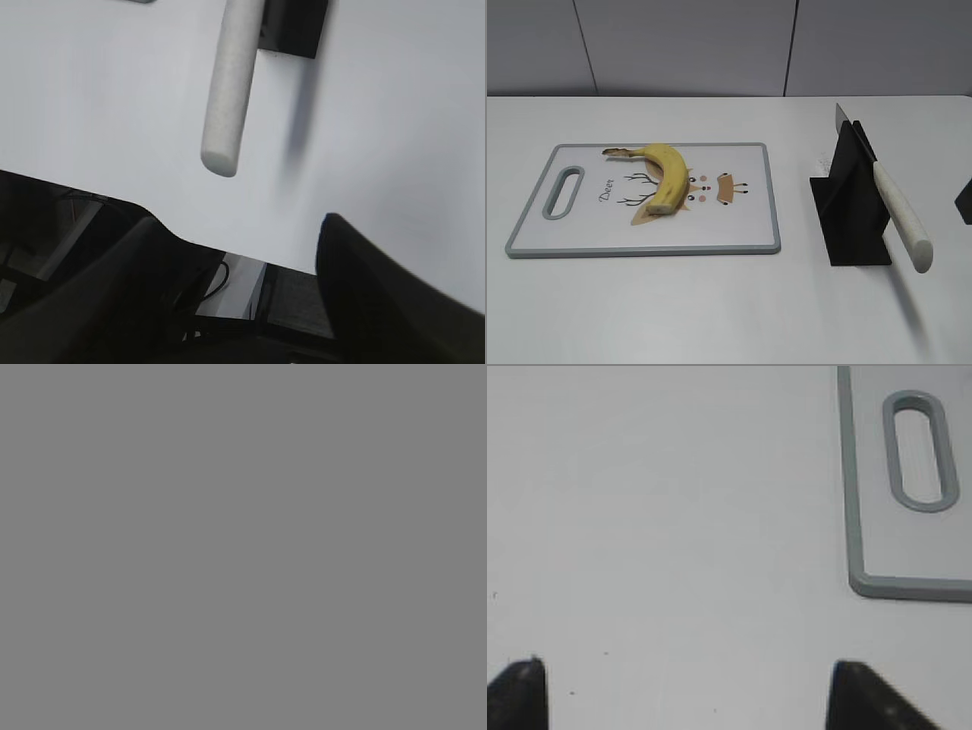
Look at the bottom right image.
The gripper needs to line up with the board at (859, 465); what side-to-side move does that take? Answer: Right 0.118 m.
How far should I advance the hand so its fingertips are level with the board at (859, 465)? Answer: Approximately 0.340 m.
